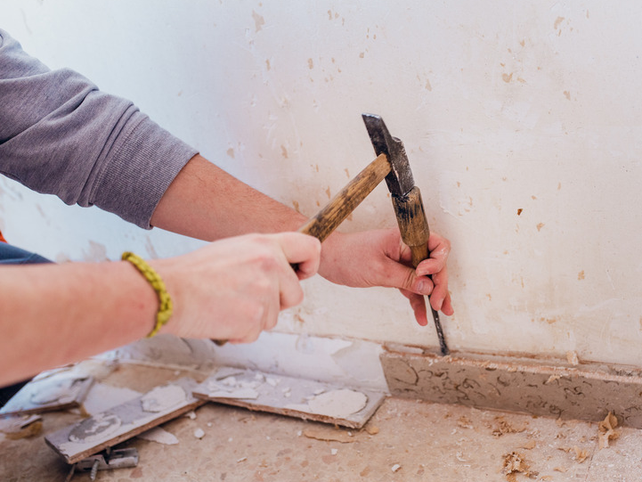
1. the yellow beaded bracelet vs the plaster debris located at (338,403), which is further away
The plaster debris.
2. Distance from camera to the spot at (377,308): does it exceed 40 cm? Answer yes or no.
Yes.
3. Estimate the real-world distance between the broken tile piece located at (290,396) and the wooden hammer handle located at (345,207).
Roughly 42.8 cm.
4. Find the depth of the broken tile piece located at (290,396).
Roughly 109.0 cm.
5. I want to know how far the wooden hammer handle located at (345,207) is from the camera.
Roughly 74.9 cm.
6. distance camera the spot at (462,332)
Roughly 99.0 cm.
